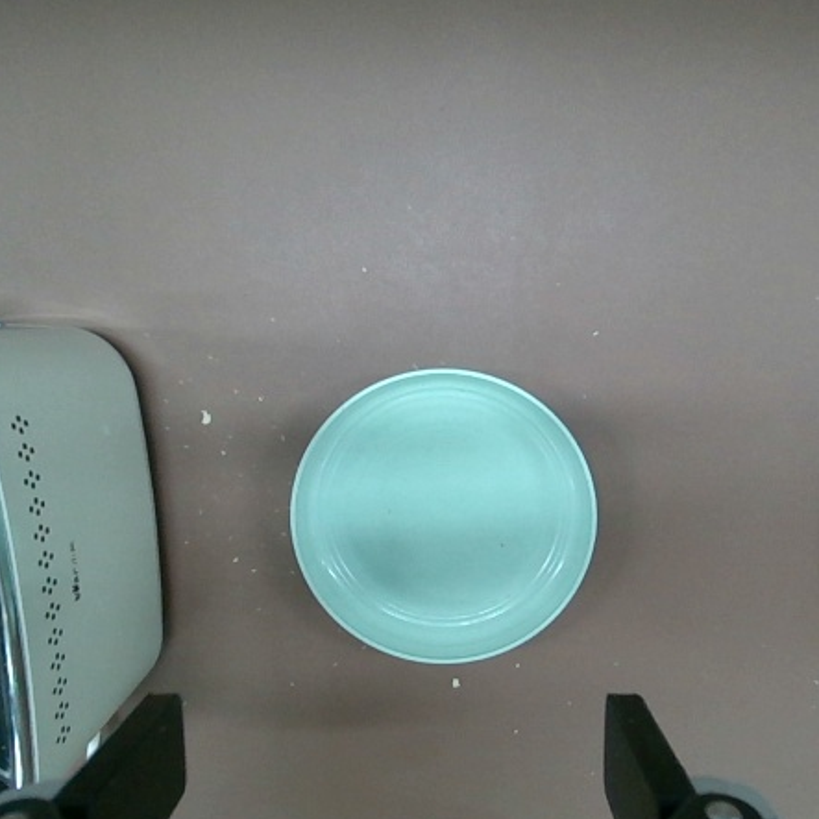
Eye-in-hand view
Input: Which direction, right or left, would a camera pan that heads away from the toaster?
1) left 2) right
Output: 2
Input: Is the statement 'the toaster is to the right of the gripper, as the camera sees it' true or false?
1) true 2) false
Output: 2
